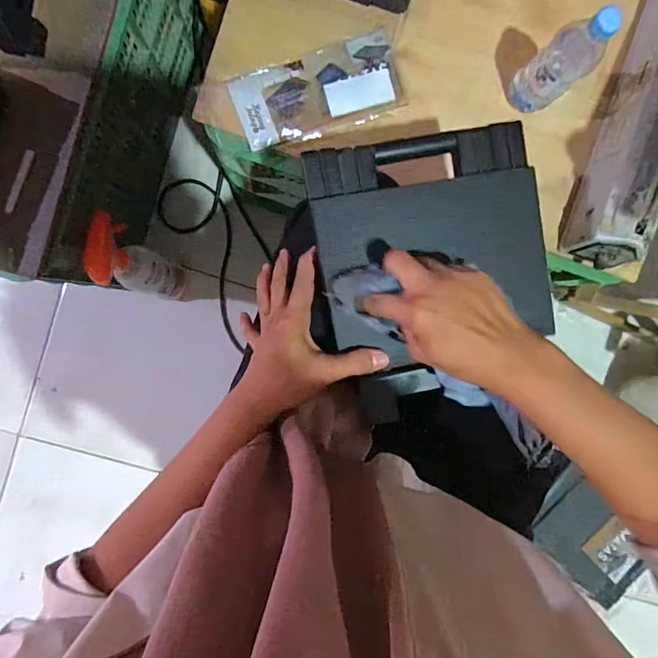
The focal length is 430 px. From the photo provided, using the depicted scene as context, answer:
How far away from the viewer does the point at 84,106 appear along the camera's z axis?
1.646ft

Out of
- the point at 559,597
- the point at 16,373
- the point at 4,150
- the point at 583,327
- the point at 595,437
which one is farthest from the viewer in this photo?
the point at 583,327

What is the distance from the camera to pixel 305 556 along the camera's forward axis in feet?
0.704

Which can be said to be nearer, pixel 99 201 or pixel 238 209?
pixel 99 201

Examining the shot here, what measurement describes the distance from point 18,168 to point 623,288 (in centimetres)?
97.2

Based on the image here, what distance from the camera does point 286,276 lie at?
42.0 cm

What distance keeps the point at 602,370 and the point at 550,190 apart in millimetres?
561

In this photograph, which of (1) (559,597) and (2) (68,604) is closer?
(1) (559,597)

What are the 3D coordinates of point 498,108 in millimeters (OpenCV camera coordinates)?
(208, -271, 530)

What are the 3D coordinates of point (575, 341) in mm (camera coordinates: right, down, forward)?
(524, 28, 920)

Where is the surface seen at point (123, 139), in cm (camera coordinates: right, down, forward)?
(-29.4, -27.1, 61.8)

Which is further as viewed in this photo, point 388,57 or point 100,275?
point 100,275

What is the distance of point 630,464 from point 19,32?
69.0 centimetres

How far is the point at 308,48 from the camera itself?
0.518m

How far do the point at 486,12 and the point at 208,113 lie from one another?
0.360 metres

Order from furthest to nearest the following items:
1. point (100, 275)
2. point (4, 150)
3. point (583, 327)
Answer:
point (583, 327)
point (100, 275)
point (4, 150)

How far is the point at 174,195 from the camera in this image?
819 millimetres

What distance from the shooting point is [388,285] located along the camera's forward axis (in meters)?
0.338

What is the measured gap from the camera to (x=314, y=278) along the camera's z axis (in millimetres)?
394

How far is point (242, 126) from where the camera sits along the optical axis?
0.509 meters

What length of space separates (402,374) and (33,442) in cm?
80.4

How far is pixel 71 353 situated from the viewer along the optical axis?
84.7cm

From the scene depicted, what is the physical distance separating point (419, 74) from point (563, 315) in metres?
0.606
